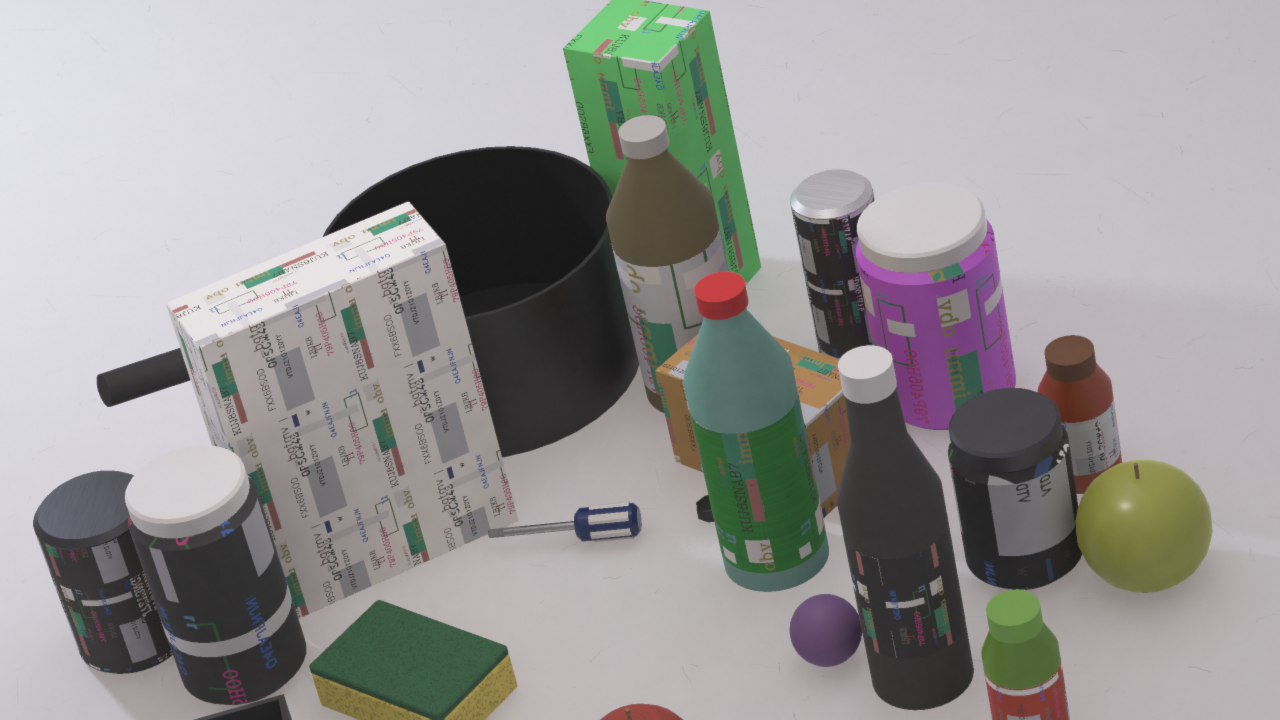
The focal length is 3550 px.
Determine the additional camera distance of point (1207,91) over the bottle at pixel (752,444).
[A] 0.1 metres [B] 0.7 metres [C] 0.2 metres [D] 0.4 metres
[D] 0.4 metres
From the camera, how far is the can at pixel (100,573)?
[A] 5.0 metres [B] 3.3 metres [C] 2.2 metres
[C] 2.2 metres
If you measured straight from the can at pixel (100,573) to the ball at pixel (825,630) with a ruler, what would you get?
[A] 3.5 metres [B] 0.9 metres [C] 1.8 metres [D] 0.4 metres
[D] 0.4 metres
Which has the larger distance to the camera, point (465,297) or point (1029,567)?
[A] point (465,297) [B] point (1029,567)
[A] point (465,297)
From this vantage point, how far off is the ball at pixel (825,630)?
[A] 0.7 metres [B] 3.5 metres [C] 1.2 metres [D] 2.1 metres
[D] 2.1 metres
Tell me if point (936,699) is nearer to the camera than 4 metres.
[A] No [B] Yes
[B] Yes
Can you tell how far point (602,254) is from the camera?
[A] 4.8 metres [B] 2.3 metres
[B] 2.3 metres
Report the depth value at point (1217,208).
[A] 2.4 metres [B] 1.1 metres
[A] 2.4 metres
